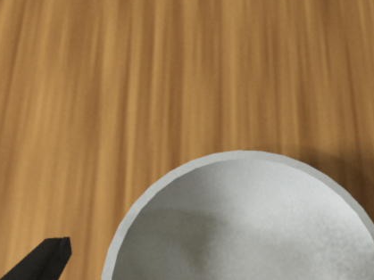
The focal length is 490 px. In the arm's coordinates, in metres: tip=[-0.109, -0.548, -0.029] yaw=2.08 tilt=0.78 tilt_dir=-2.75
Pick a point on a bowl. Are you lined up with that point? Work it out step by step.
Bowl: pixel (248, 271)
Where the gripper would land, going straight down: (216, 270)
Error right in the picture ≈ 0.010 m
Error up in the picture ≈ 0.000 m
Picture right, in the arm's axes = (cos(yaw), sin(yaw)) = (cos(2.08), sin(2.08)) = (-0.487, 0.873)
Picture up, in the arm's axes = (-sin(yaw), cos(yaw)) = (-0.873, -0.487)
Move = error right · picture right + error up · picture up = 0.010 · (-0.487, 0.873) + 0.000 · (-0.873, -0.487) = (-0.005, 0.009) m
New position = tip + move = (-0.109, -0.548) + (-0.005, 0.009) = (-0.114, -0.539) m
Length of the move = √((-0.005)² + 0.009²) = 0.010 m
Lined up (within 0.02 m)? 0.010 < 0.02, so yes
